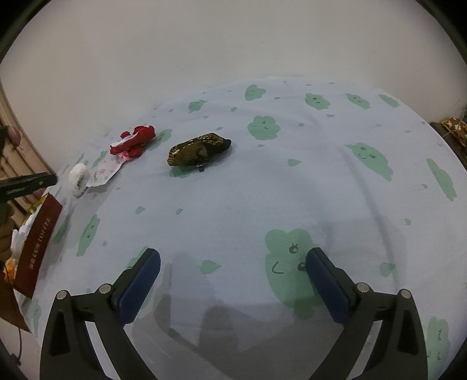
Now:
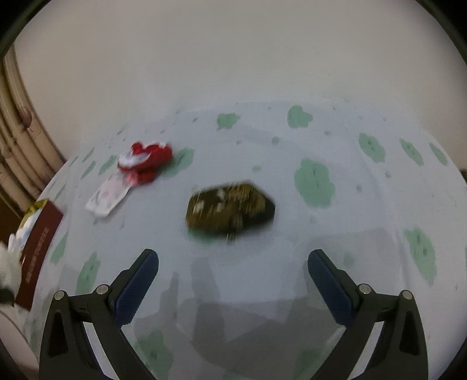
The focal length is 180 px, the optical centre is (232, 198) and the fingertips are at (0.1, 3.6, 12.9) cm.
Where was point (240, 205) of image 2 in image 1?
[204, 140]
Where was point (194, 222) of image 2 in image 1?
[172, 160]
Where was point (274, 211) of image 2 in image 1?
[230, 143]
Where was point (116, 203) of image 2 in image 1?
[112, 175]
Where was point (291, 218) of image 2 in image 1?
[244, 148]
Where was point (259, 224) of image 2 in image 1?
[219, 152]
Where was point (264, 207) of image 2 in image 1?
[222, 141]
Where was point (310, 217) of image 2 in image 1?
[260, 145]
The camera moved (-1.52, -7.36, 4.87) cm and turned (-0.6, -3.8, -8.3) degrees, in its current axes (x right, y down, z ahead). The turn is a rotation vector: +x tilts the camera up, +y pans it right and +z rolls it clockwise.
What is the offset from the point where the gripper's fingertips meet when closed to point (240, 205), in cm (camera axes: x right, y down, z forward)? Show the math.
Match in image 1: (204, 140)
Lens distortion: small
With the camera's turn undone = (204, 140) rotated by (0.6, 3.8, 8.3) degrees = (225, 136)
Shift in y = 136 - 205 = -69 px
Pixels from centre = 136 - 198 = -62 px
Depth = (focal length · move down - pixels from centre · move ahead) / shift = (180 · (-7.36) - (-62) · 4.87) / (-69) = (-1324.8 - (-301.94)) / (-69) = -1022.86 / (-69) = 14.8 cm
Right of the camera = (x - centre x) · depth / focal length = (240 - 232) · 14.8 / 180 = 0.7 cm
Down from the camera = (y - centre y) · depth / focal length = (205 - 198) · 14.8 / 180 = 0.6 cm
Offset = (right, down, depth) - fingertips = (0.7, 0.6, 14.8) - (0.1, 3.6, 12.9) = (0.6, -3.0, 1.9) cm
Between the fingers? no
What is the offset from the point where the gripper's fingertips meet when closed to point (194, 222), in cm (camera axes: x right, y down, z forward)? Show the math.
Match in image 1: (172, 160)
Lens distortion: small
With the camera's turn undone = (172, 160) rotated by (0.6, 3.8, 8.3) degrees = (191, 151)
Shift in y = 151 - 222 = -71 px
Pixels from centre = 151 - 198 = -47 px
Depth = (focal length · move down - pixels from centre · move ahead) / shift = (180 · (-7.36) - (-47) · 4.87) / (-71) = (-1324.8 - (-228.89)) / (-71) = -1095.91 / (-71) = 15.4 cm
Right of the camera ≈ -3.4 cm
Down from the camera ≈ 2.1 cm
Offset = (right, down, depth) - fingertips = (-3.4, 2.1, 15.4) - (0.1, 3.6, 12.9) = (-3.5, -1.5, 2.5) cm
Between the fingers? no
